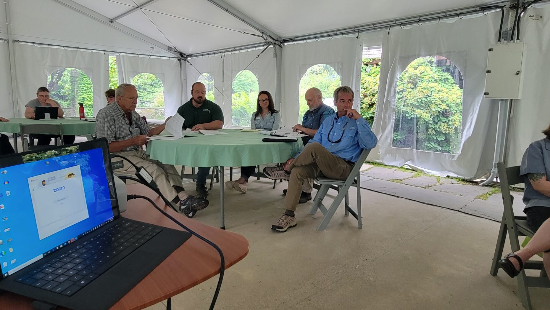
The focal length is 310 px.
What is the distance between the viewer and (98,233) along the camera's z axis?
82cm

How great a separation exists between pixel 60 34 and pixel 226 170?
5572 mm

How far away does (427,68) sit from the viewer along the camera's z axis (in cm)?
435

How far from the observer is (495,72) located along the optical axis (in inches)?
141

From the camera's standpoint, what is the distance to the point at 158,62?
8583mm

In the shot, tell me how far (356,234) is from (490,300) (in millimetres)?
994

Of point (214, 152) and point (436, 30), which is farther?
point (436, 30)

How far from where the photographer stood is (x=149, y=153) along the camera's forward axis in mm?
2713

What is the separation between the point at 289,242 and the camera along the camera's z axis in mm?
2401

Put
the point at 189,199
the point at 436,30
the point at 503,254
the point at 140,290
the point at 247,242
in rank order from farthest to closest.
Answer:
the point at 436,30 > the point at 189,199 > the point at 503,254 > the point at 247,242 > the point at 140,290

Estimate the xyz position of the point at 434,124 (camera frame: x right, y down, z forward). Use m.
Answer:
(2.37, -0.46, 4.41)

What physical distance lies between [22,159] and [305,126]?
313 cm

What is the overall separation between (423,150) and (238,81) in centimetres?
488

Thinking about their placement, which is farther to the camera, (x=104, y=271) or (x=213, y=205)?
(x=213, y=205)

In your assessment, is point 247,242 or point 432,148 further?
point 432,148

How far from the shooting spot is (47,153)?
719 millimetres

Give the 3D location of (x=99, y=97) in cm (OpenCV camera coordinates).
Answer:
(-426, -143, 760)

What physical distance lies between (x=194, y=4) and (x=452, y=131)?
485 cm

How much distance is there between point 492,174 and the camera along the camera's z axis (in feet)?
12.8

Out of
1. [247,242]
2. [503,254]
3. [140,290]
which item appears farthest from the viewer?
[503,254]

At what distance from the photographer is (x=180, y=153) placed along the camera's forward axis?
2.39m

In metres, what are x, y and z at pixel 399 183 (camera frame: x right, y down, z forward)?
(1.70, 0.37, 4.11)

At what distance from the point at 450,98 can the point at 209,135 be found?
3425mm
